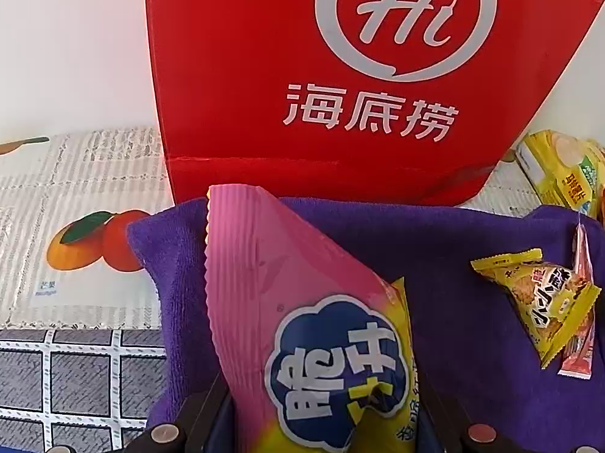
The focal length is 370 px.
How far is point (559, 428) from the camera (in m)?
0.200
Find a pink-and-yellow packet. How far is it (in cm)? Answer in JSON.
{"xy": [312, 337], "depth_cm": 8.4}
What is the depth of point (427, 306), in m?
0.226
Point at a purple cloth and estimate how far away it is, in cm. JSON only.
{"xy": [471, 345], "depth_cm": 22.0}
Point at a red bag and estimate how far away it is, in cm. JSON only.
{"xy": [363, 21], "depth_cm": 13.6}
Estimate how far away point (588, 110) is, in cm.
34.5
